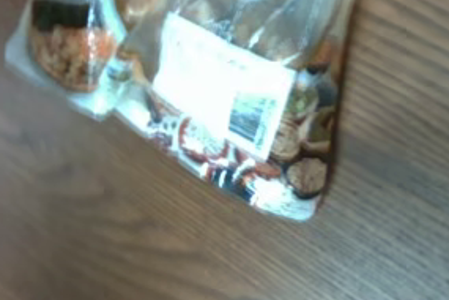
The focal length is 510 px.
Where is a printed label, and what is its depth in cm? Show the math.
Location: (219, 82)
Endpoints: (161, 58), (280, 116)
Span in pixels = √((280 − 161)² + (116 − 58)²) = 132 px
True span ≈ 4.7 cm
Depth = focal length × true span / span in pixels = 510 × 4.7 / 132 = 18.2 cm
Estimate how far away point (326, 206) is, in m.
0.213
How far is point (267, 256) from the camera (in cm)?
23.3
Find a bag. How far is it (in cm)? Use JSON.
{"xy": [185, 26], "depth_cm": 17.1}
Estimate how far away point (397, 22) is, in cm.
18.2
